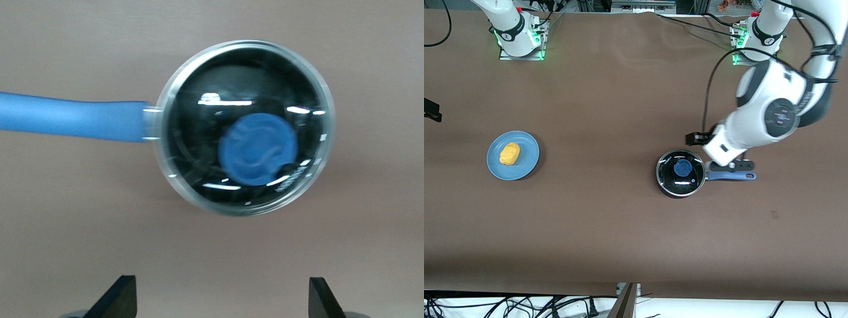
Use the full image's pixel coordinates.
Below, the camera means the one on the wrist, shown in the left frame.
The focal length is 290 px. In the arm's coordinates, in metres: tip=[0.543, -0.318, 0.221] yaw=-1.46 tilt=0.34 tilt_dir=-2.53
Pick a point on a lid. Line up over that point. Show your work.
Lid: at (199, 130)
Where the gripper would land: (207, 182)
Gap right in the picture ≈ -0.004 m
Gap up in the picture ≈ 0.051 m
Picture right, in the arm's axes = (cos(yaw), sin(yaw)) = (cos(-1.46), sin(-1.46)) = (0.111, -0.994)
Picture up, in the arm's axes = (-sin(yaw), cos(yaw)) = (0.994, 0.111)
Move = gap right * picture right + gap up * picture up = -0.004 * (0.111, -0.994) + 0.051 * (0.994, 0.111) = (0.050, 0.010) m
Target = tip + move = (0.543, -0.318) + (0.050, 0.010) = (0.593, -0.308) m
Length of the move = sqrt(0.050^2 + 0.010^2) = 0.051 m
Lined up before moving (within 0.02 m)? 0.051 >= 0.02, so no
